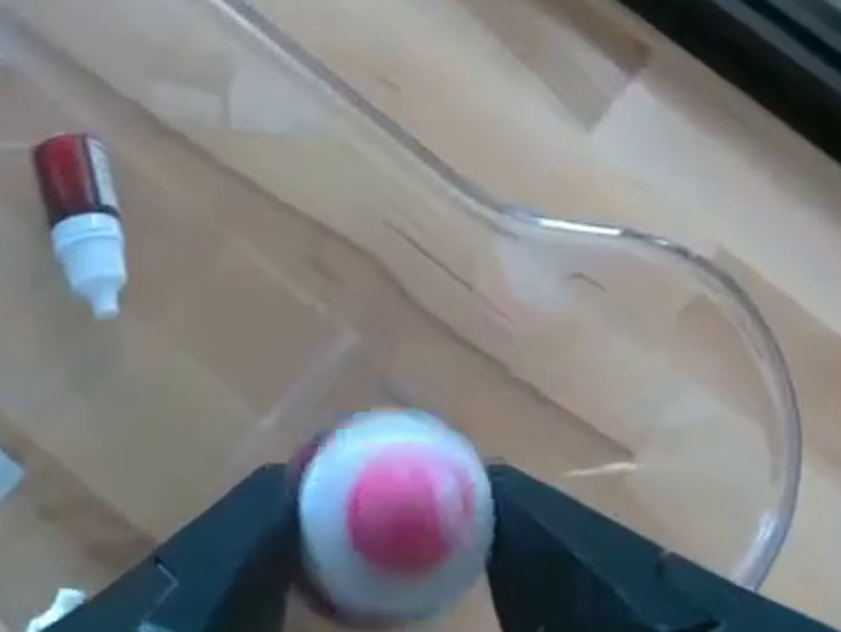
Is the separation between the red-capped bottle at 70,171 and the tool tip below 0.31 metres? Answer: yes
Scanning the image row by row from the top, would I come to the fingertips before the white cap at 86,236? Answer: no
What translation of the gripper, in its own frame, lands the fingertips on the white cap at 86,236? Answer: 0.077 metres to the left, 0.026 metres up, 0.096 metres forward
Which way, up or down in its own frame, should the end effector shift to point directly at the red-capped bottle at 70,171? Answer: up
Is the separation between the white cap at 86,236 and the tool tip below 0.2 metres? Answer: yes
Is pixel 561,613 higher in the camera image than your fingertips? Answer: no
